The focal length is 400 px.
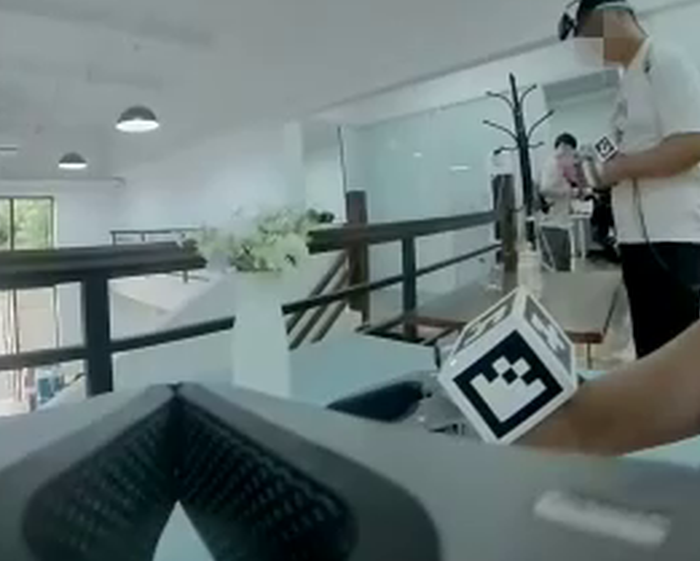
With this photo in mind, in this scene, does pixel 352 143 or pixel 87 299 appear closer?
pixel 87 299

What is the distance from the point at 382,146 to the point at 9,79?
5.390 meters

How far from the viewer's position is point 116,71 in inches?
178.10

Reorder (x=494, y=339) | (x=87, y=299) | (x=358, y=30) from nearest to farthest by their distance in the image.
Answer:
(x=494, y=339), (x=87, y=299), (x=358, y=30)

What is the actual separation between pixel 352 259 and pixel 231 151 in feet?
7.144

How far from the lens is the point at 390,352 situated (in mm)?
1037

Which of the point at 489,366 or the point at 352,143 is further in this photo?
the point at 352,143

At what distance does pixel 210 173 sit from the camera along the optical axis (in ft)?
16.784

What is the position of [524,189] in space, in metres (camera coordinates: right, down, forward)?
(0.987, -0.464, 2.347)

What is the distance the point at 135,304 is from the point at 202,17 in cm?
457.2

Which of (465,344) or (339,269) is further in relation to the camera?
(339,269)

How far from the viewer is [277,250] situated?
1.894 feet

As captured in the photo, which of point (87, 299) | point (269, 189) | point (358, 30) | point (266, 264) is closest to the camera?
point (266, 264)

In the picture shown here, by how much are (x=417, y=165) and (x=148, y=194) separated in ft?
13.055

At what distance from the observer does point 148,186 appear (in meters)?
5.630

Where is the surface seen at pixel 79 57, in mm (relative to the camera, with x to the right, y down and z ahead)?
(-3367, -2929, 3902)

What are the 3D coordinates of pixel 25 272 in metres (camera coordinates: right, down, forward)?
(-0.616, 0.012, 0.618)

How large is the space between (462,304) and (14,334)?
713.6 cm

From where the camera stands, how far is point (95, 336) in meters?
0.781

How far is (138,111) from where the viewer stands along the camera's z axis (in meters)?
3.853

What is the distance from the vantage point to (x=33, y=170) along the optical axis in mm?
4464

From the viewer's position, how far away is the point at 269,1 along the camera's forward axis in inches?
157.96

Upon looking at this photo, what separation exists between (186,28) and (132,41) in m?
0.734
